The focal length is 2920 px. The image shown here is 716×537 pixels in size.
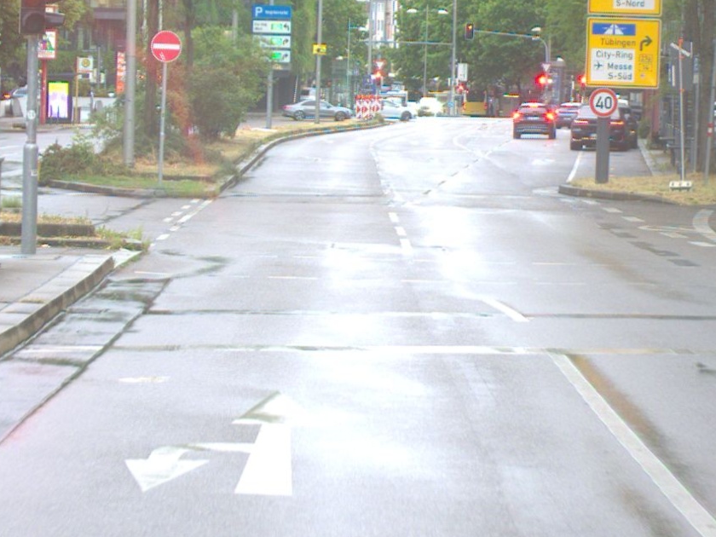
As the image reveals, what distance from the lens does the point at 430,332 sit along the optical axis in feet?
72.3

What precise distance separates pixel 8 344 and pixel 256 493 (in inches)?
292

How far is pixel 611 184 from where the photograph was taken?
57.7 metres

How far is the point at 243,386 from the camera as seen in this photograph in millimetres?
17516

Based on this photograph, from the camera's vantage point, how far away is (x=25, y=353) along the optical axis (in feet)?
66.7

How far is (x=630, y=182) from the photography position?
2271 inches

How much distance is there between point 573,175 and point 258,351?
3990cm

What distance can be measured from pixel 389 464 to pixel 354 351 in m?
6.64

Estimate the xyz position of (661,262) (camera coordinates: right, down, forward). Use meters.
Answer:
(3.51, -0.06, 33.61)

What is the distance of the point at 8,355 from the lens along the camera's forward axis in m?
19.7

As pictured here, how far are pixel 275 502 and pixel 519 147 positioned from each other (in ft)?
156

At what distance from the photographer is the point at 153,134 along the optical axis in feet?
205

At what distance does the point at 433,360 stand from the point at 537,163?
4031 cm

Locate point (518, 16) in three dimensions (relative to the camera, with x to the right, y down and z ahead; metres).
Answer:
(3.29, -5.12, 59.60)

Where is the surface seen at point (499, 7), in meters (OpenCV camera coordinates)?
(2.89, -5.30, 59.63)

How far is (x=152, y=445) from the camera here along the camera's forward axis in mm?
14481

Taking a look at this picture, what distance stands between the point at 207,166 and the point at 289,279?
103 feet

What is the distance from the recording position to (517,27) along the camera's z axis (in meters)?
59.5
